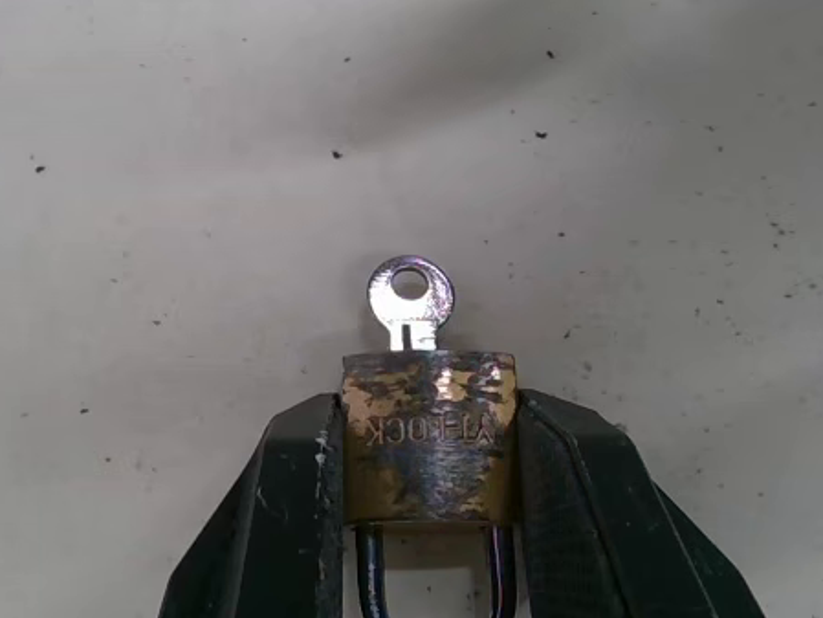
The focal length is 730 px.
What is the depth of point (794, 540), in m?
0.10
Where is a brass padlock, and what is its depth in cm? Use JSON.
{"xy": [431, 441], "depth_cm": 9.1}
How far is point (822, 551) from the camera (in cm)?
9.7
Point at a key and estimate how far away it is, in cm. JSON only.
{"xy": [409, 299], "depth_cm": 10.9}
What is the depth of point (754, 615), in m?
0.06
